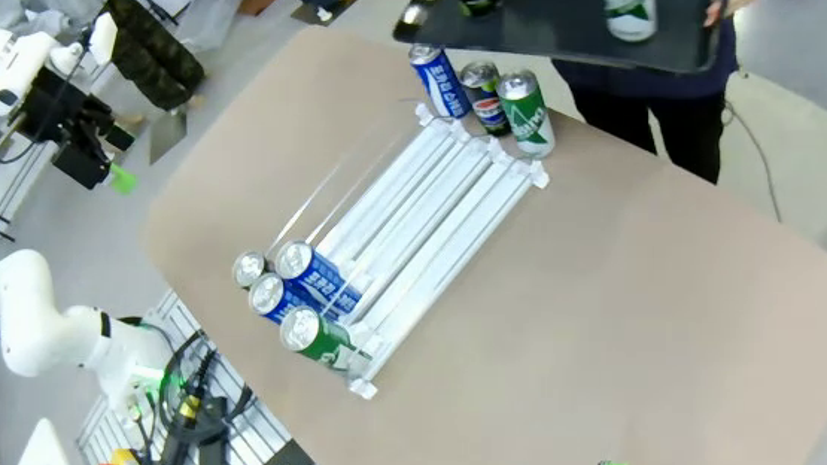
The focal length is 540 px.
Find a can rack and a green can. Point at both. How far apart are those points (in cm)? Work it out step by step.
Can rack: pixel (422, 218), depth ≈ 75.2 cm
Green can: pixel (306, 331), depth ≈ 58.3 cm
Difference across the image ≈ 19.1 cm
Depth difference = 75.2 − 58.3 = 16.9 cm
Distance = √(difference across the image² + depth difference²) = √(19.1² + 16.9²) = 25.5 cm
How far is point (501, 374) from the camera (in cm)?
64.6
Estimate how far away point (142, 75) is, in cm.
227.2
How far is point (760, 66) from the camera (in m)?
1.653
